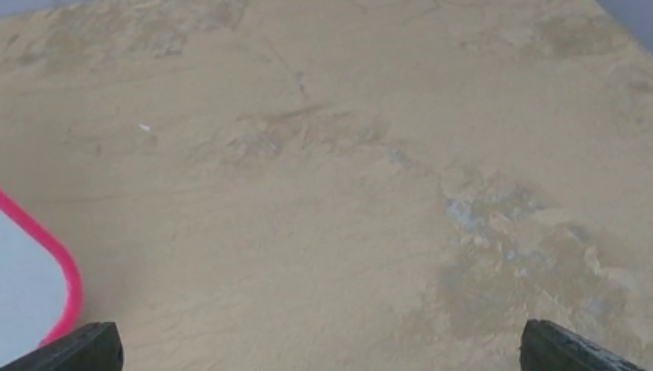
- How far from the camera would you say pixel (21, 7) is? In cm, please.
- 48.0 cm
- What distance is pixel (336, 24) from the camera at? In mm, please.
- 428 mm
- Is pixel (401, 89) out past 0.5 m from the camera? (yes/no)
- No
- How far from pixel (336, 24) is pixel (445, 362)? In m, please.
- 0.238 m
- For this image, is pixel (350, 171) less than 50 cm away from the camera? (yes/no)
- Yes
